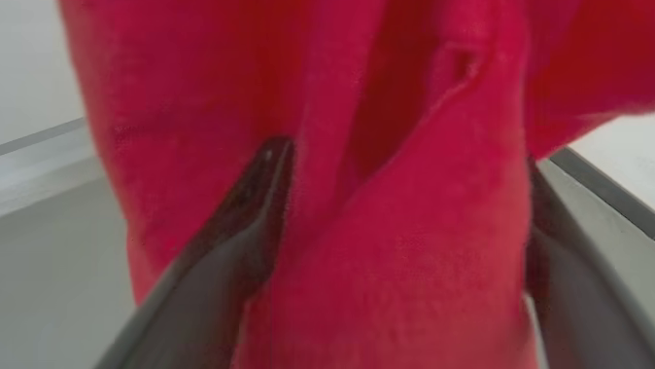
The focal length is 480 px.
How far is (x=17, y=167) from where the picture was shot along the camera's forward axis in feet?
2.40

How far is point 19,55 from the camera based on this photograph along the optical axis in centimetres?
64.9

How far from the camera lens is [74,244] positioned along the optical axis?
2.039 ft

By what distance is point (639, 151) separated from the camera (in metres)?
0.62

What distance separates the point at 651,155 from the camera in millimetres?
610

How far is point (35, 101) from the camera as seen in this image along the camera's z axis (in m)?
0.70

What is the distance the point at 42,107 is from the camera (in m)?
0.71

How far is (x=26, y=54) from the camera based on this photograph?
25.68 inches
